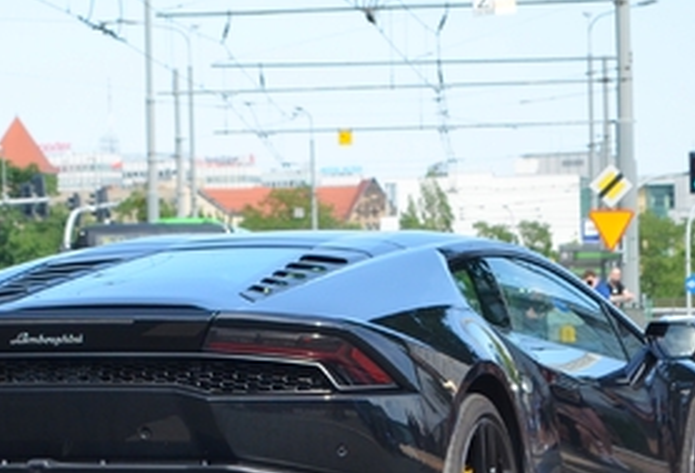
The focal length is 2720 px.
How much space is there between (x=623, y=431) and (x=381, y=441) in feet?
6.51

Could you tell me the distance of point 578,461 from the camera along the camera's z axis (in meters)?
8.75

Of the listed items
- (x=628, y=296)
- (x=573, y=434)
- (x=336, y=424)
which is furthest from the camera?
(x=628, y=296)

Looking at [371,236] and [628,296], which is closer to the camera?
[371,236]

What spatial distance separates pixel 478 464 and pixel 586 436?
1000mm

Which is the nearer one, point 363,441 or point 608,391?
point 363,441

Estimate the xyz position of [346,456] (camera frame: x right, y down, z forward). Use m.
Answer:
(0.00, 0.59, 7.36)

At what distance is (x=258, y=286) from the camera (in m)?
7.71

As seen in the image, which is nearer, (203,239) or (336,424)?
(336,424)

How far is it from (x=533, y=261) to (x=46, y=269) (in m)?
1.86

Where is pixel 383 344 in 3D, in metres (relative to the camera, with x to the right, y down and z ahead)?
(0.10, 0.30, 7.51)

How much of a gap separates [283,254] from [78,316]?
937 millimetres

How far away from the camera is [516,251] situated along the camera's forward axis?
9.09m

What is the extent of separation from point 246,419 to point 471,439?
83 cm

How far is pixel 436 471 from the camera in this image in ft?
24.8

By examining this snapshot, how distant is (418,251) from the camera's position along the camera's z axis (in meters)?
8.38

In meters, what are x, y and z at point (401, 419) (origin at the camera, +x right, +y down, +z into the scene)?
(0.15, 0.50, 7.45)

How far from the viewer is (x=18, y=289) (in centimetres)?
797

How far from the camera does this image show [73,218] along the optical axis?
70833mm

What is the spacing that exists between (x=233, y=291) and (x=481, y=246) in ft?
4.83

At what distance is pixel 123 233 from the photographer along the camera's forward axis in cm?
3763

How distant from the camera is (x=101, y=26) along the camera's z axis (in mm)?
52649

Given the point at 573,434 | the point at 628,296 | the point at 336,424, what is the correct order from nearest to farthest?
1. the point at 336,424
2. the point at 573,434
3. the point at 628,296
